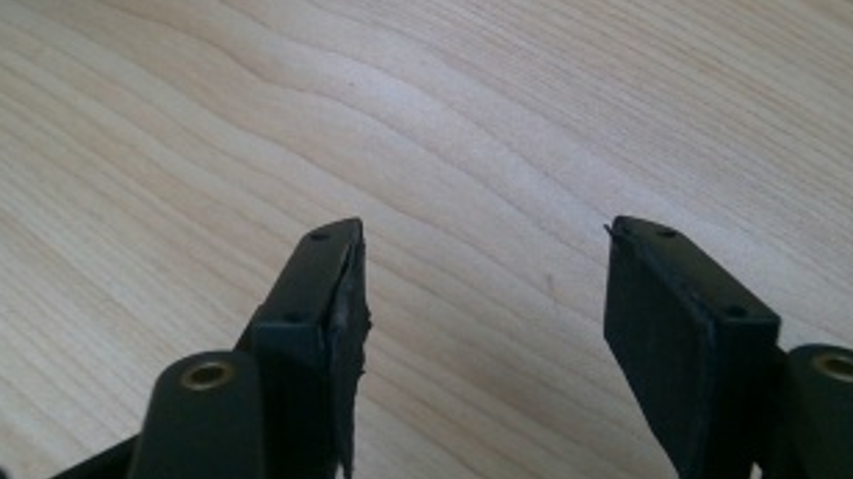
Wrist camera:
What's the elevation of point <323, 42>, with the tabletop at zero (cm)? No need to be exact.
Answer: about 0 cm
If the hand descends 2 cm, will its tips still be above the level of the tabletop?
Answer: yes
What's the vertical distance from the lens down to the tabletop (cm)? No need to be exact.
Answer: about 15 cm
